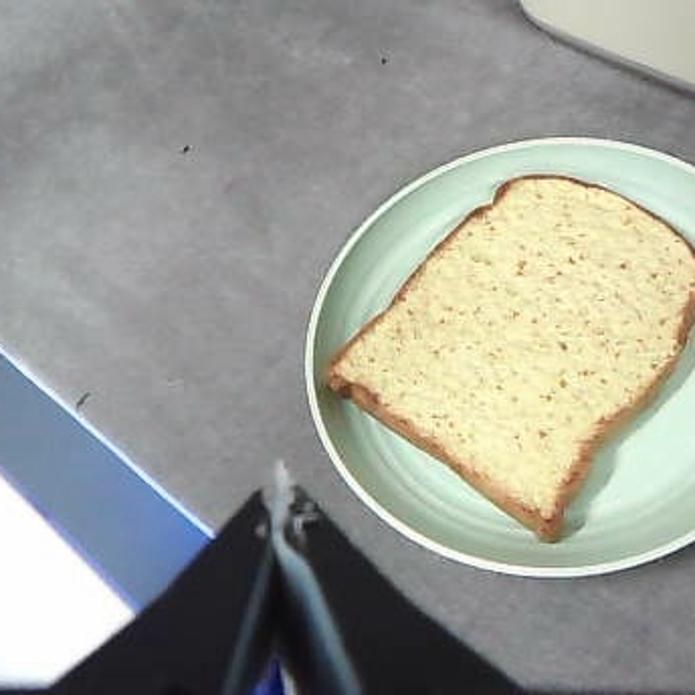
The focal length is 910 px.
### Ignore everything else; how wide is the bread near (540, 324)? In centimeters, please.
Around 11.0 cm across.

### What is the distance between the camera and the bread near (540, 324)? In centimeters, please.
The depth is 38.0 cm.

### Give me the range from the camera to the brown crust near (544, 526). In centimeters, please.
34.7 cm, roughly.

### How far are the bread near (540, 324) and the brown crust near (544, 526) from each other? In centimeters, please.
Around 8.5 cm.

